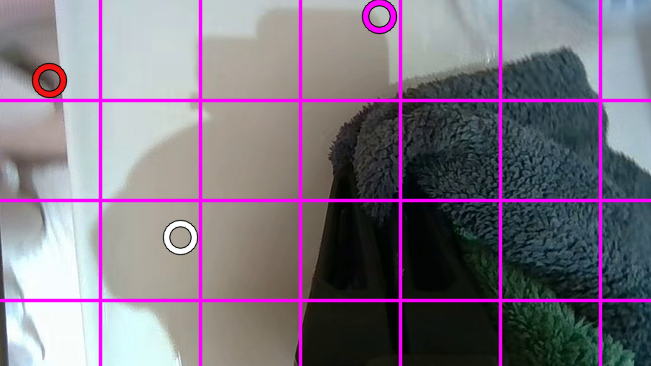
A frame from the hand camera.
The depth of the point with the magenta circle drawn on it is 15.3 centimetres.
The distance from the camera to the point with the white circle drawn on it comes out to 13.4 centimetres.
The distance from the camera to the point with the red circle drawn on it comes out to 13.3 centimetres.
